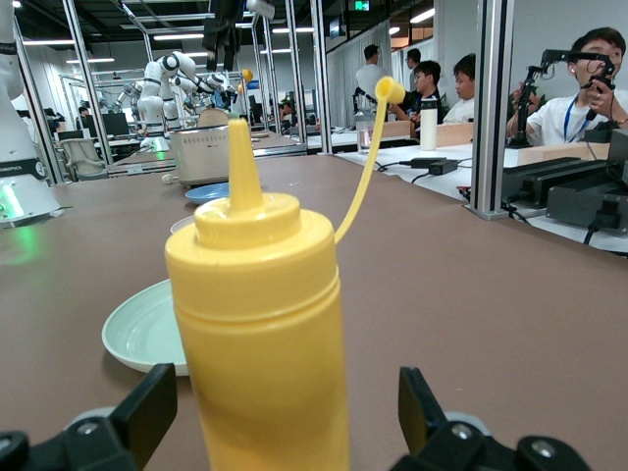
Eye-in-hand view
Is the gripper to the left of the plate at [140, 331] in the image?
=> No
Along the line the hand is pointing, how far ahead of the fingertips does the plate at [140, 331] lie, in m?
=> Approx. 0.212m.
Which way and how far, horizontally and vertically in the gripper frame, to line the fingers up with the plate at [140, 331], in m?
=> Left by 0.164m and down by 0.059m.
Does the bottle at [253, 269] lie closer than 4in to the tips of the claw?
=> Yes
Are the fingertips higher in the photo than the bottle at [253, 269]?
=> No.
